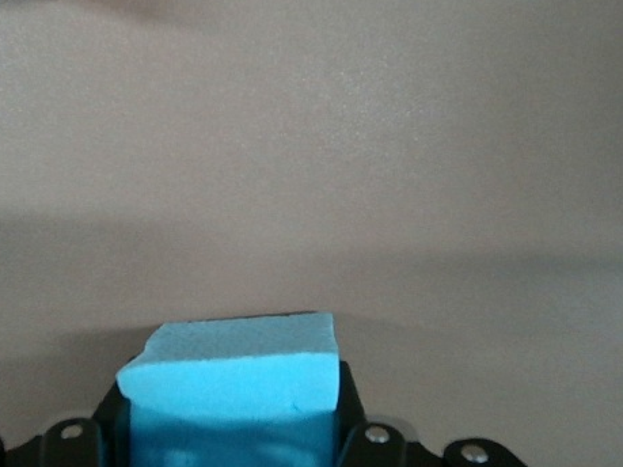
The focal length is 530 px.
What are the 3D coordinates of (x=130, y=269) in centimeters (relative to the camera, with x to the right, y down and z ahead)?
(-6.2, 1.2, 17.7)

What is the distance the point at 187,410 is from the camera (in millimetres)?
125

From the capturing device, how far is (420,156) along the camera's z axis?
0.193 m

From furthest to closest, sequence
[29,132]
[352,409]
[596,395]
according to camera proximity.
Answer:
[596,395] > [29,132] > [352,409]

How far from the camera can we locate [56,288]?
0.173m

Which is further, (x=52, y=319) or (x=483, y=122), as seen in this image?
(x=483, y=122)

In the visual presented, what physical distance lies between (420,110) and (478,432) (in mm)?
124

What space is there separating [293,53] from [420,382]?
0.128m

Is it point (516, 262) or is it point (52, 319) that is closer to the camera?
point (52, 319)

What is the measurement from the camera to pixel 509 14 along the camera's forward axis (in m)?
0.193

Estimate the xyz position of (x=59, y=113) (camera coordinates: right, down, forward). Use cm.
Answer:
(-8.4, -4.0, 16.7)

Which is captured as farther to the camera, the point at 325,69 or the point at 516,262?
the point at 516,262

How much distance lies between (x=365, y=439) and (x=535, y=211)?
0.407 feet

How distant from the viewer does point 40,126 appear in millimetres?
166

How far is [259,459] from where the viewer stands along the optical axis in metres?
0.125

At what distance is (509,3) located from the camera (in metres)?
0.192

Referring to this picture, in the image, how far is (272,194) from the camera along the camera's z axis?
0.184m

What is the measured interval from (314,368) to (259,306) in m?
0.064

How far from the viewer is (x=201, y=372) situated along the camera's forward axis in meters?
0.125

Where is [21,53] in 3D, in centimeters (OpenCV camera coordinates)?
(-9.5, -5.9, 16.2)

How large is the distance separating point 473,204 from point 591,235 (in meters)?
0.050

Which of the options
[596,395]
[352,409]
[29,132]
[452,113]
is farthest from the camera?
[596,395]

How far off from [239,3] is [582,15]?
12.8cm
